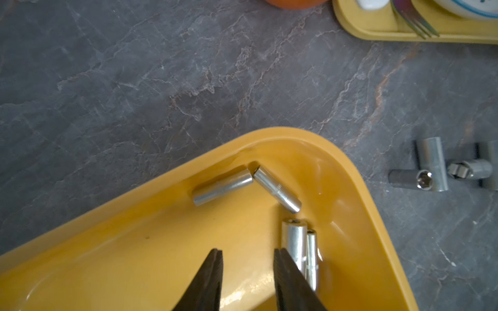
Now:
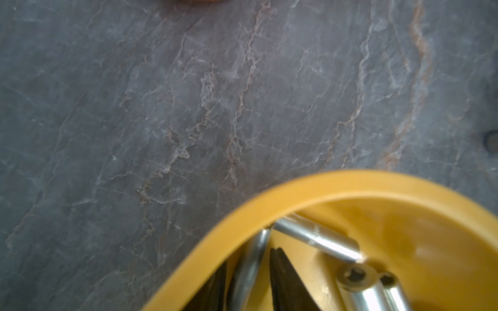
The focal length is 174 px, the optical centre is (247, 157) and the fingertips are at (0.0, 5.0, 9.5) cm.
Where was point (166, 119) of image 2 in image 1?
[208, 61]
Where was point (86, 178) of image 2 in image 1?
[136, 70]
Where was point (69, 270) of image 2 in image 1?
[98, 126]
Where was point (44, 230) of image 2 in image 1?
[91, 90]
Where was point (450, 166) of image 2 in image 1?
[365, 178]
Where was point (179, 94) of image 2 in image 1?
[224, 50]
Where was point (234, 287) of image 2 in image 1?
[211, 185]
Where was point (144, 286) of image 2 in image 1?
[148, 161]
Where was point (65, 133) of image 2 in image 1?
[134, 32]
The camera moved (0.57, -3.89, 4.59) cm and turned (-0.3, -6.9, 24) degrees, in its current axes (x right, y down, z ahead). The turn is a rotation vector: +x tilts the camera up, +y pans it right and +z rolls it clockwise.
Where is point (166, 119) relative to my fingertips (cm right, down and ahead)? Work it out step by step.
In image 1: (208, 61)
Lens distortion: small, but non-square pixels can throw off triangulation
Estimated depth: about 10.5 cm
Right of the camera: about -4.9 cm
Down from the camera: about -2.1 cm
From the fingertips = (right, down, depth) - fingertips = (-4.9, -2.1, 10.5) - (0.0, 5.0, 9.5) = (-4.9, -7.1, 1.0) cm
Would the fingertips close on that exact spot? no
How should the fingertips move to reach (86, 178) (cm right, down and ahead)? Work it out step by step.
In image 1: (136, 70)
Lens distortion: small, but non-square pixels can throw off triangulation
Estimated depth: about 10.3 cm
Right of the camera = (x - centre x) * depth / focal length = (86 - 247) * 10.3 / 174 = -9.5 cm
Down from the camera = (y - centre y) * depth / focal length = (178 - 157) * 10.3 / 174 = 1.2 cm
From the fingertips = (right, down, depth) - fingertips = (-9.5, 1.2, 10.3) - (0.0, 5.0, 9.5) = (-9.5, -3.8, 0.8) cm
Would the fingertips close on that exact spot? no
